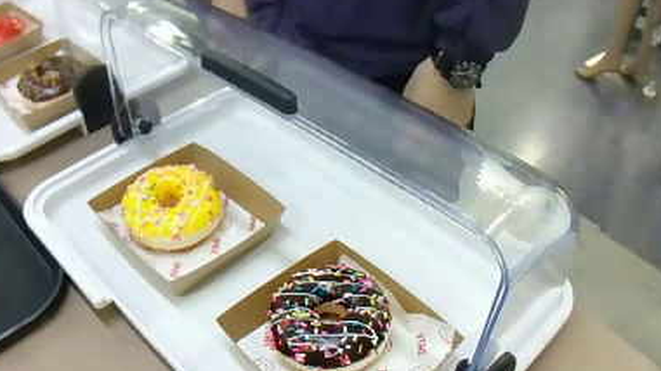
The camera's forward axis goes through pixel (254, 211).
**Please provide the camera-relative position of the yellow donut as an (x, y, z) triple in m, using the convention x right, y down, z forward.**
(-0.073, -0.008, 0.576)

